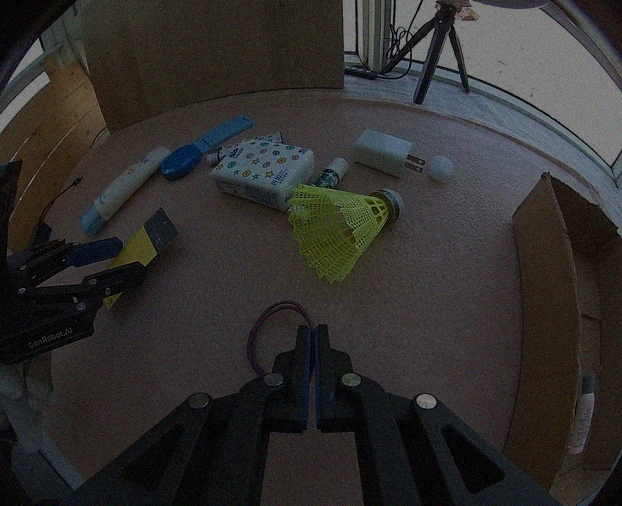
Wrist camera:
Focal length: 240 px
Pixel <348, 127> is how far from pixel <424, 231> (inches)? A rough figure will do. Estimated: 6 in.
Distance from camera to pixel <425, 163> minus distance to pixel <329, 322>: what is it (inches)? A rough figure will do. It's 2 in deeper.
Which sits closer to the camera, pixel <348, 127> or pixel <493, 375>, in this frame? Pixel <493, 375> is nearer.
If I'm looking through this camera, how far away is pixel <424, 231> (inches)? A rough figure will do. I'd estimate 7 in.
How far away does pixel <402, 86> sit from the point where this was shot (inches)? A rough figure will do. Around 12 in.
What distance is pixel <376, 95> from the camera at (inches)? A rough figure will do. The camera is 11 in from pixel <376, 95>.
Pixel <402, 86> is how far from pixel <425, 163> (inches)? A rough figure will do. Somewhere around 9 in.
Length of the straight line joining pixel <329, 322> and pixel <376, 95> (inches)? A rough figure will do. Around 13 in.
